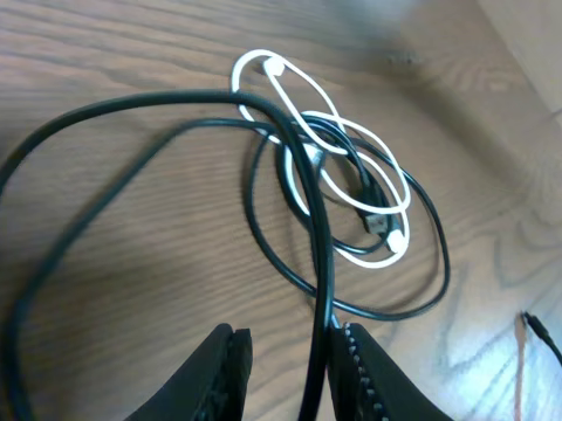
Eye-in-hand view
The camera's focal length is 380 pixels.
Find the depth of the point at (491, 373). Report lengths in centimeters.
28 centimeters
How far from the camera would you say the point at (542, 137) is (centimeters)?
63 centimeters
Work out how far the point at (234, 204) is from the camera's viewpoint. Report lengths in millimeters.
212 millimeters
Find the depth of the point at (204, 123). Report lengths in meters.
0.22 meters
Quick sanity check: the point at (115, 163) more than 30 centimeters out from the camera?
No
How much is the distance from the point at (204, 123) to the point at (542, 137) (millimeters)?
645 millimeters
